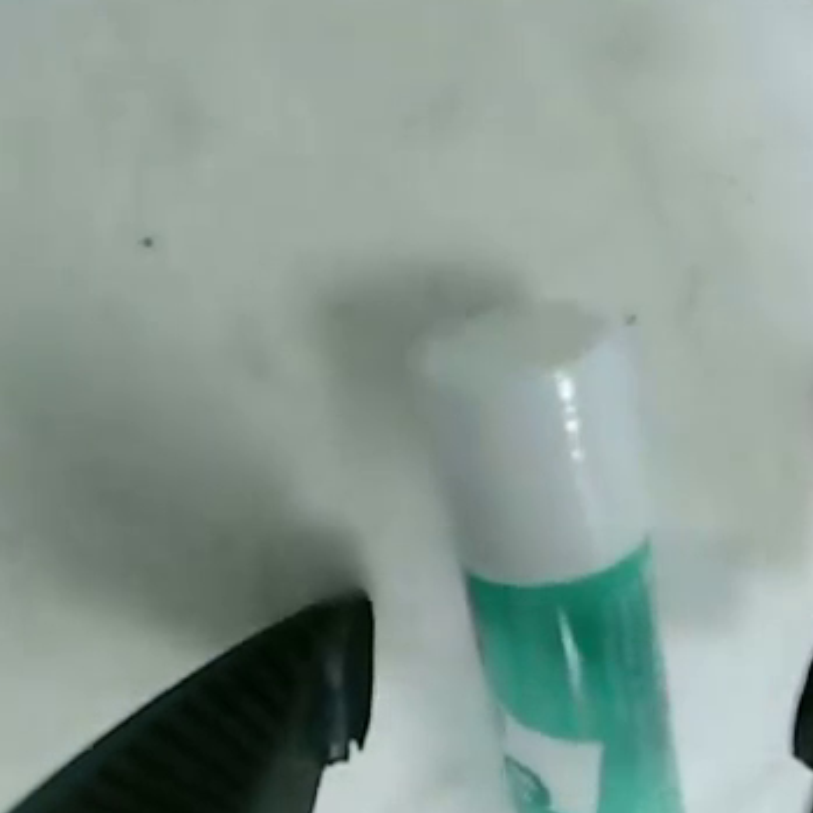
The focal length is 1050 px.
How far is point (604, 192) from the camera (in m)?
0.12
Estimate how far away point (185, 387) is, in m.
0.12
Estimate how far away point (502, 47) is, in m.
0.11
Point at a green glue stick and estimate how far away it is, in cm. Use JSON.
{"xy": [534, 387], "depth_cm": 11.2}
